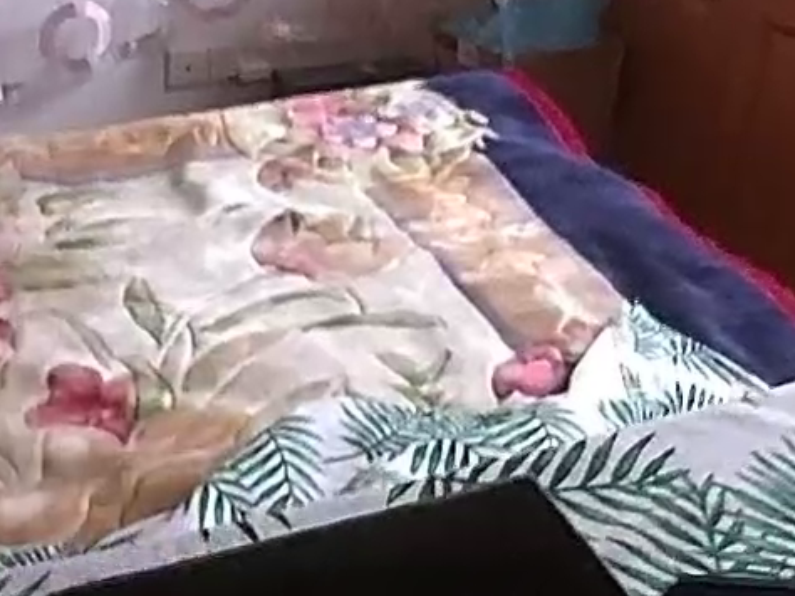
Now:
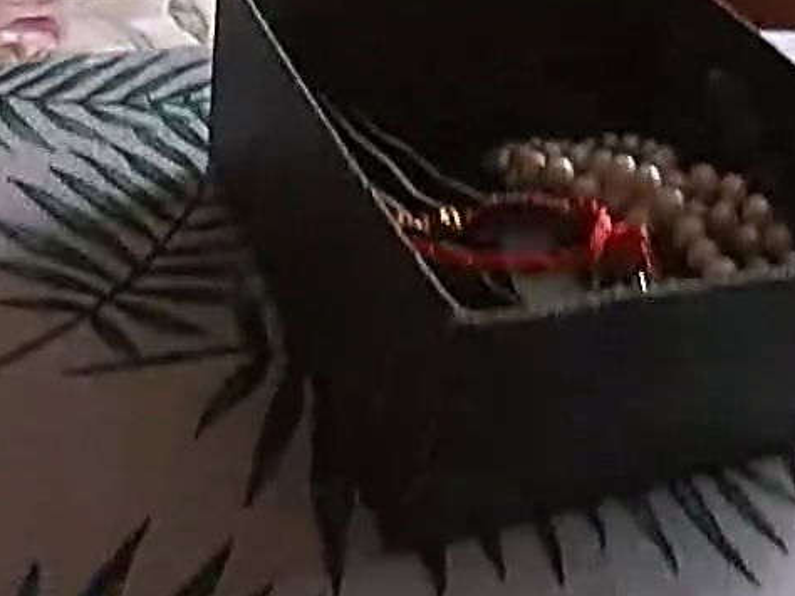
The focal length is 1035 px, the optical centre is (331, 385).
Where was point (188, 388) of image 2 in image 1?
out of view
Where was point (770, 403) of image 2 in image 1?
out of view
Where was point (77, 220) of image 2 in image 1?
out of view
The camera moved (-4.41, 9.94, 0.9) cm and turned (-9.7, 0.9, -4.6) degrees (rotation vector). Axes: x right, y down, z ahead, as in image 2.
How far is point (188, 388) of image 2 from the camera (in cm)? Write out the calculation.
In image 1: out of view, so can't triangulate
Depth ≈ 20.6 cm
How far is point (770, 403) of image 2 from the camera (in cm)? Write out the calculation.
In image 1: out of view, so can't triangulate
Depth ≈ 19.1 cm
